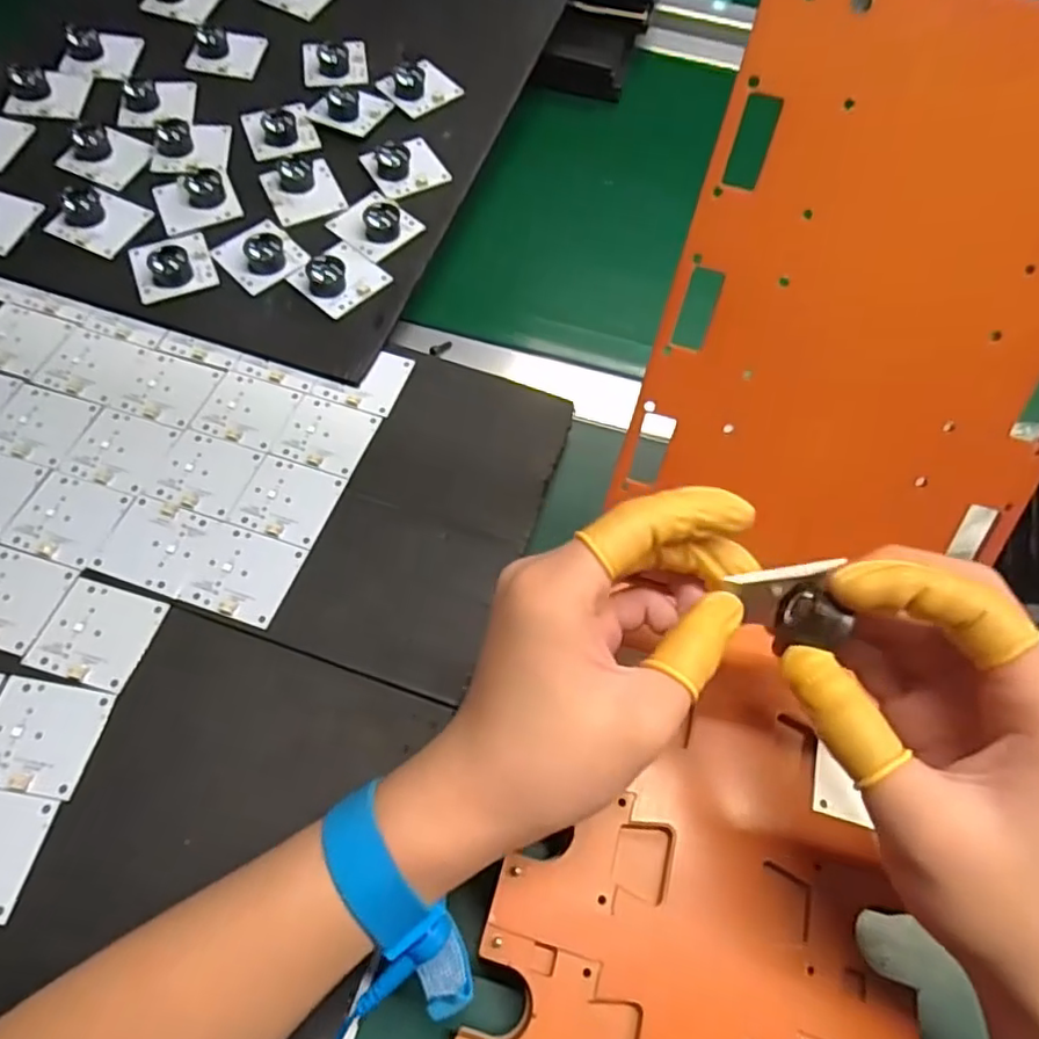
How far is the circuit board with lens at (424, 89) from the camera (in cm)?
49.1
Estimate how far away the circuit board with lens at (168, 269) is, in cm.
40.9
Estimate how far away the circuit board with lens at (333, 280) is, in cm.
41.2
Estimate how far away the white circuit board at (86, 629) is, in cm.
31.0
